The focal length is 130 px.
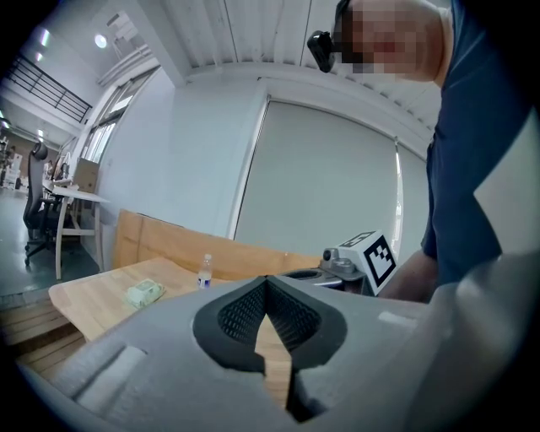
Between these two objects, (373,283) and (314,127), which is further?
(314,127)

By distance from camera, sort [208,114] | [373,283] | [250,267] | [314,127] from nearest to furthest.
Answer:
1. [373,283]
2. [250,267]
3. [208,114]
4. [314,127]

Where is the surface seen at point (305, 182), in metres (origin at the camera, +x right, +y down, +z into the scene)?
(0.331, -0.290, 1.119)

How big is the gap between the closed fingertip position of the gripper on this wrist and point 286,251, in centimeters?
101.0

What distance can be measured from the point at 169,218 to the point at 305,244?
121.4 centimetres

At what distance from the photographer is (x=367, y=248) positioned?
0.458ft

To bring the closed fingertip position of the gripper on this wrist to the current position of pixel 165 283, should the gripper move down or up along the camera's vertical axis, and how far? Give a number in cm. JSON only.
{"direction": "down", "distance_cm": 33.4}

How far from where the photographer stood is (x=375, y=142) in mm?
1152

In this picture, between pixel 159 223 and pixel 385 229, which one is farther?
pixel 385 229

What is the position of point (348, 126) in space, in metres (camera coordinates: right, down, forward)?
(0.917, -1.022, 1.156)

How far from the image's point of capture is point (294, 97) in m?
1.121

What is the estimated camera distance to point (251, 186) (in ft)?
3.669

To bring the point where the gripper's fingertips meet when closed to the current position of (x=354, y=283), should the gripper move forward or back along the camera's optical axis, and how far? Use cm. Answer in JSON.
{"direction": "forward", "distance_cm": 2.2}

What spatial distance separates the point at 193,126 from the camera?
39.43 inches

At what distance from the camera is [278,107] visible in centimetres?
117.1

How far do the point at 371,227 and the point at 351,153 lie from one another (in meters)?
0.810

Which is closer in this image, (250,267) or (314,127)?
(250,267)

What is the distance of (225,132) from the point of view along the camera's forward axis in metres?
0.992

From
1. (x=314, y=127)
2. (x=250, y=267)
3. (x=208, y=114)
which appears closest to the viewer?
(x=250, y=267)

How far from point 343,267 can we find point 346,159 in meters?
1.363

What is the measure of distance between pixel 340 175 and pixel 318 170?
0.236 metres

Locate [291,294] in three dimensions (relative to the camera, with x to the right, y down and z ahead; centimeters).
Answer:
(1.5, 5.3, 7.5)

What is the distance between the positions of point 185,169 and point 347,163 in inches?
61.22

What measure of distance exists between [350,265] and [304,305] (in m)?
0.123

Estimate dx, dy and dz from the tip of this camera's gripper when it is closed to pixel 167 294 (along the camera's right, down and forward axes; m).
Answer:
(-0.502, 0.341, 0.351)

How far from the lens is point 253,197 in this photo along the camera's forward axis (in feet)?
3.643

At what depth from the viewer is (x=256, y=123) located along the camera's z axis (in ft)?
3.444
